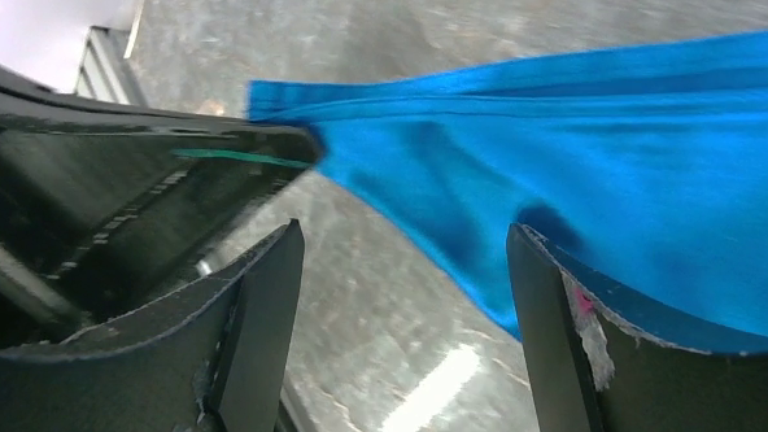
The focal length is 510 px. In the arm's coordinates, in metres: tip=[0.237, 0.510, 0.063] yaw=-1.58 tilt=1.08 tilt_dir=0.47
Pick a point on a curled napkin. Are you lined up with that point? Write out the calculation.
Curled napkin: pixel (668, 165)
Spot straight below the gripper: (459, 231)
Offset right in the image ≈ 0.062 m
Offset up in the image ≈ 0.021 m
Image right, in the arm's axes = (cos(yaw), sin(yaw)) = (cos(-1.58), sin(-1.58)) = (-0.009, -1.000)
Image up, in the arm's axes = (-sin(yaw), cos(yaw)) = (1.000, -0.009)
Move = offset right × image right + offset up × image up = 0.062 × (-0.009, -1.000) + 0.021 × (1.000, -0.009) = (0.020, -0.062) m
New position = tip + move = (0.237, 0.510) + (0.020, -0.062) = (0.257, 0.448) m
Length of the move = √(0.020² + (-0.062)²) = 0.065 m
Lined up (within 0.02 m)? 0.065 ≥ 0.02, so no
